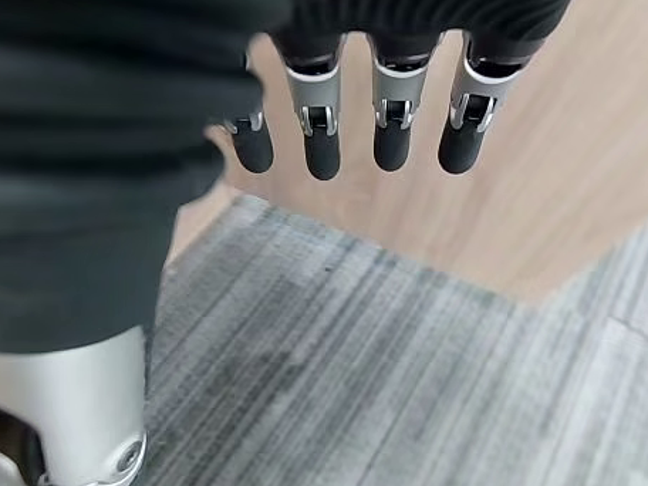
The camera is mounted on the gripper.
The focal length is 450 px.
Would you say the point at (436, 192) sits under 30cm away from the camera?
no

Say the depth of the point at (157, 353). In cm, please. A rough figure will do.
51cm

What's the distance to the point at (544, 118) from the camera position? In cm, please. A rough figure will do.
33cm

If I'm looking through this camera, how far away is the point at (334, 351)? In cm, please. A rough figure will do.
53cm

